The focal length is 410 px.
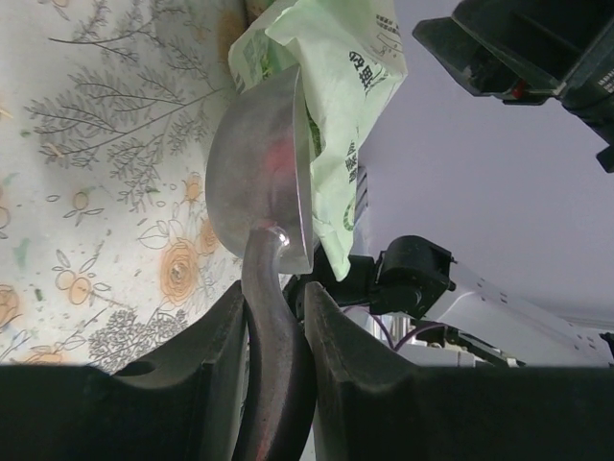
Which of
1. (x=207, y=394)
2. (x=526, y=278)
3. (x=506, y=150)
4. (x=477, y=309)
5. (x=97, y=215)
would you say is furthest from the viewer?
(x=526, y=278)

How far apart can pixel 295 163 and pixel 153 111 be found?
0.405 ft

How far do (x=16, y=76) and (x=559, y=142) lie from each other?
2.372ft

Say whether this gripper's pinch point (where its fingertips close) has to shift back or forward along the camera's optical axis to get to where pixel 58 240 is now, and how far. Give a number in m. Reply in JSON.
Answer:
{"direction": "forward", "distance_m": 0.025}

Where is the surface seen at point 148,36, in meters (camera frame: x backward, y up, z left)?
(-0.220, 0.106, 0.087)

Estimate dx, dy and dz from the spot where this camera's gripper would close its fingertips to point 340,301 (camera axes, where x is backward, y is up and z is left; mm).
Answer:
(-335, -62, -48)

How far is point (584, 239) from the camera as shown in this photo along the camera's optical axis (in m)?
0.716

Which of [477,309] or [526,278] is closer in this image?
[477,309]

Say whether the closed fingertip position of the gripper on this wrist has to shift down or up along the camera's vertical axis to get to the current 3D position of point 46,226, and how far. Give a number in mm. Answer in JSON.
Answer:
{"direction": "up", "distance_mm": 22}

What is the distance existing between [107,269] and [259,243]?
0.342ft

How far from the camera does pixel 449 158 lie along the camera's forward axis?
2.379 ft

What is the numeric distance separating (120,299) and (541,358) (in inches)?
17.41

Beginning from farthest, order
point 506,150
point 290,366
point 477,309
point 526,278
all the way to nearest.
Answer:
point 526,278 > point 506,150 > point 477,309 > point 290,366

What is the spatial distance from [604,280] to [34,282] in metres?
0.855

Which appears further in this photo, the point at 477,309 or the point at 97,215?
the point at 477,309

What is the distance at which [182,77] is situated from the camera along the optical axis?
0.250 m

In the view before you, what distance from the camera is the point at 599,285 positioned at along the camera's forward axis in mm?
745

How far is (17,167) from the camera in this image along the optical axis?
0.155 metres

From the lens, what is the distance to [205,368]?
0.232 feet

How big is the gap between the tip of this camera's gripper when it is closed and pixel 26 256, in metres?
0.105

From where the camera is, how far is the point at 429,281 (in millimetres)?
447

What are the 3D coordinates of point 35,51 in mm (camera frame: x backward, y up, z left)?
(-159, 72, 110)

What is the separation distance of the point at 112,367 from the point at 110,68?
151 mm

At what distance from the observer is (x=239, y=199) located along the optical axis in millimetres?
151

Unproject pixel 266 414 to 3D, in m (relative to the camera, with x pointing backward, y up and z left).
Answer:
(-0.095, -0.043, 0.010)

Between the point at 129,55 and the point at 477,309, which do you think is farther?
the point at 477,309

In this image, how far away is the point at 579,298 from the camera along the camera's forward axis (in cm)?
76.5
